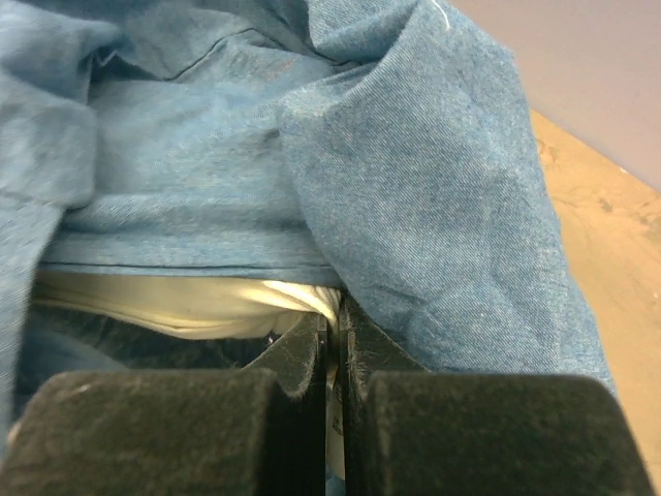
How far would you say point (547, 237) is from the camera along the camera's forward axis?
10.4 centimetres

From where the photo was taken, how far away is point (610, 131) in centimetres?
56.5

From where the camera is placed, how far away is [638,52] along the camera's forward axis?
47.0 centimetres

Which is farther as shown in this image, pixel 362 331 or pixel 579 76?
pixel 579 76

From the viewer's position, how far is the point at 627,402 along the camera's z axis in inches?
19.63

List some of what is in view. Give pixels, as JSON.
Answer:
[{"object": "cream pillow", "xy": [207, 299]}]

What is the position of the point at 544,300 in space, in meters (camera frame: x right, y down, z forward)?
(0.052, 0.012, 0.100)

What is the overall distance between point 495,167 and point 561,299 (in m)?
0.037

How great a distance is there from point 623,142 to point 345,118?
0.629 meters

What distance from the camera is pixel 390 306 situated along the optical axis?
4.15 inches

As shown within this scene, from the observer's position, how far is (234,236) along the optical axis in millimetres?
115

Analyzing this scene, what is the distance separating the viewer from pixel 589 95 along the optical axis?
547 mm

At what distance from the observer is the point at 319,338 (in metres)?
0.097

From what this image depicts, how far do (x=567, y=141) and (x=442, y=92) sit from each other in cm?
61.2

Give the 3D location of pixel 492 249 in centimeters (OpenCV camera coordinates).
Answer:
(3.9, -0.1, 10.1)

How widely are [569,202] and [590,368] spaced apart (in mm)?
551

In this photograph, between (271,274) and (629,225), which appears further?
(629,225)
